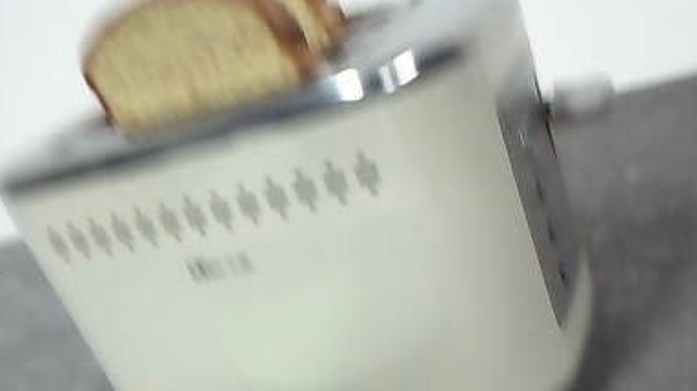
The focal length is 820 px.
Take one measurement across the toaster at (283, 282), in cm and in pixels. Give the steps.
Real size ≈ 24.6 cm
Edge pixels: (96, 358), (560, 170)
Size in the image = √((560 - 96)² + (358 - 170)²) = 501 px
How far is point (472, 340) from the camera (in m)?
0.344
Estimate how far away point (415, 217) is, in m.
0.318
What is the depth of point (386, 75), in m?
0.297
